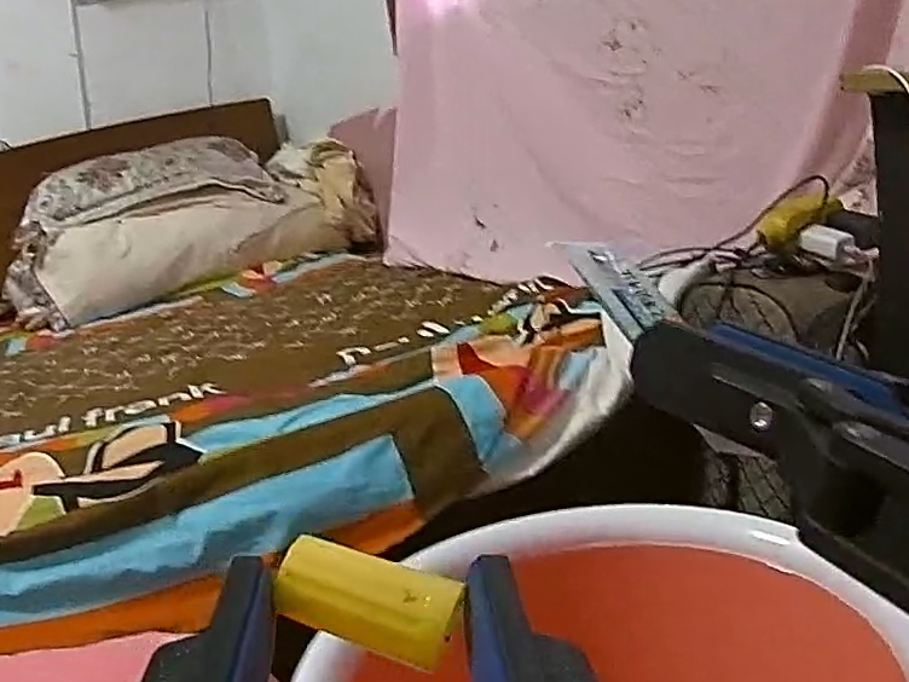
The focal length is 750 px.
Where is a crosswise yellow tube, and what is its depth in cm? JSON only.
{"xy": [372, 617], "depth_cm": 11.8}
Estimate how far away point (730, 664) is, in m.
0.349
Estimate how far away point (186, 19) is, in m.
2.375
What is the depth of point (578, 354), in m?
0.786
